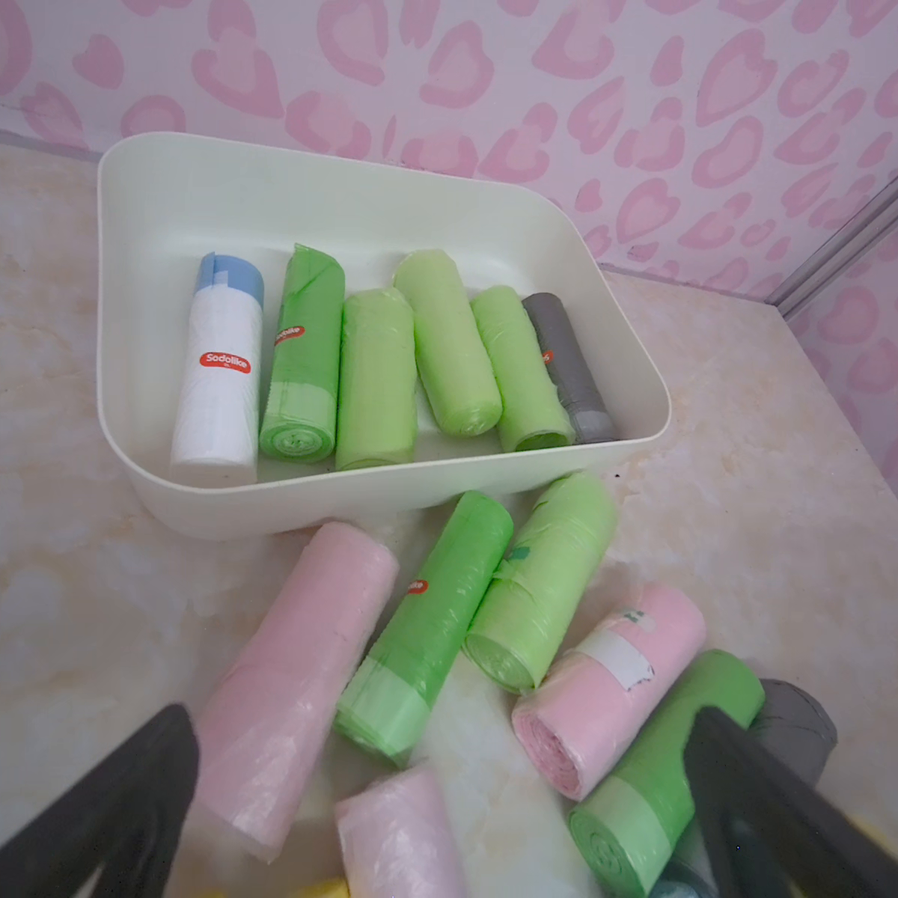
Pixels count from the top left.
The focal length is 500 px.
Suppose the picture is rotated 180 degrees. Which side of the gripper would the grey roll near <568, 366> then be on, right or left? -> Left
If this photo were rotated 180 degrees, which side would the storage box near <194, 194> be on, left or right? -> Right
